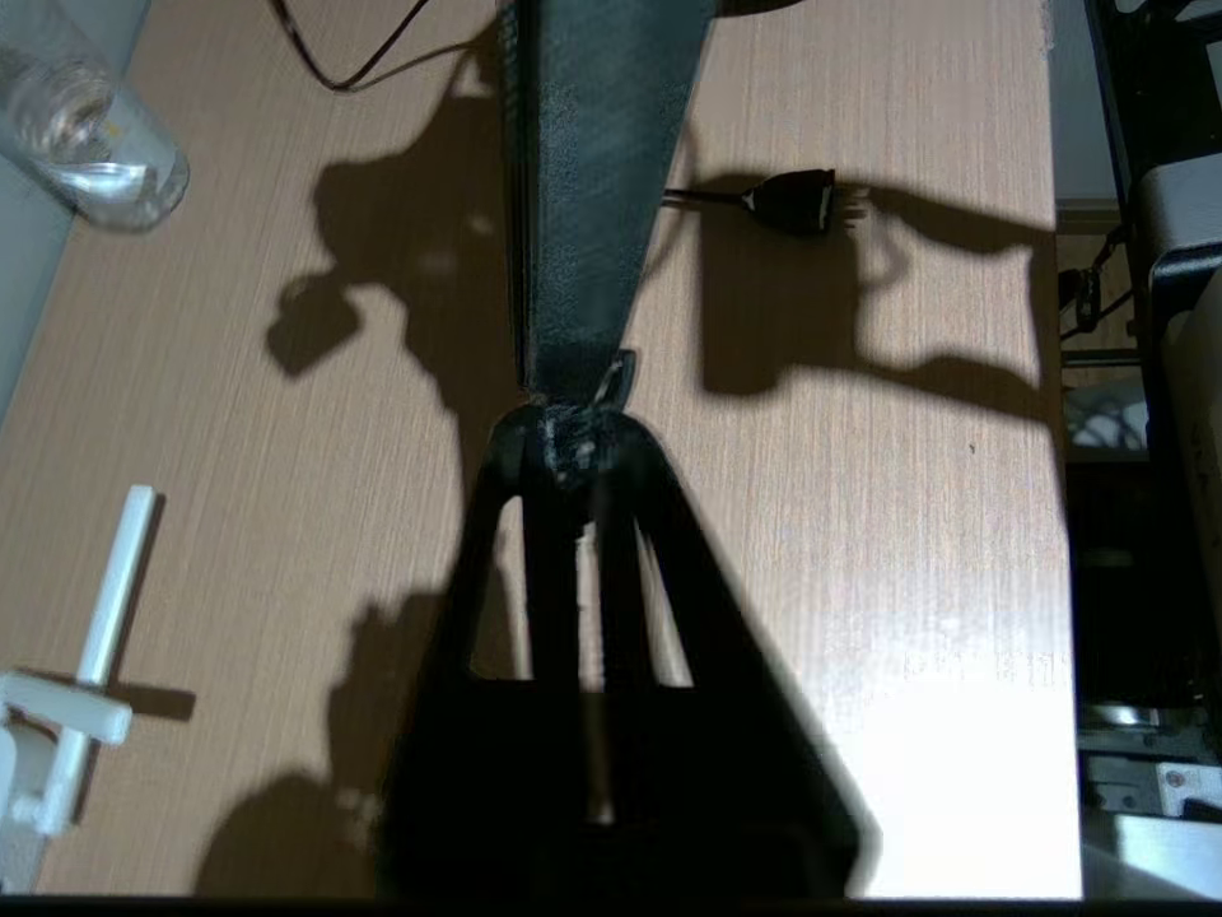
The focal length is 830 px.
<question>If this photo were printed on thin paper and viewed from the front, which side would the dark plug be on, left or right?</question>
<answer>Right</answer>
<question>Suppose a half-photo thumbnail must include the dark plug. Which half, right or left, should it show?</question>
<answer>Right</answer>
